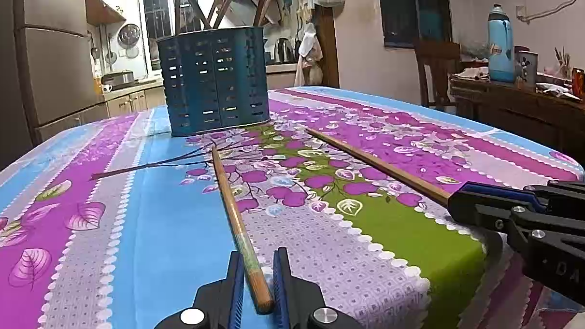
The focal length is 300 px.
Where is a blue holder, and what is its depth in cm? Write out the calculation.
Pixel: (215, 81)
Edges: (163, 87), (265, 73)
Span in the image = sqrt((265 - 163)**2 + (87 - 73)**2) = 103 px
True span ~ 14.3 cm
Depth = focal length * true span / span in the image = 300 * 14.3 / 103 = 41.7 cm
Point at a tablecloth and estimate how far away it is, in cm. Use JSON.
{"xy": [162, 200], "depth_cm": 21.6}
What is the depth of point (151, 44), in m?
3.298
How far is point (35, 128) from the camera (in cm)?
76.6
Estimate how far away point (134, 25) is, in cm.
305.2
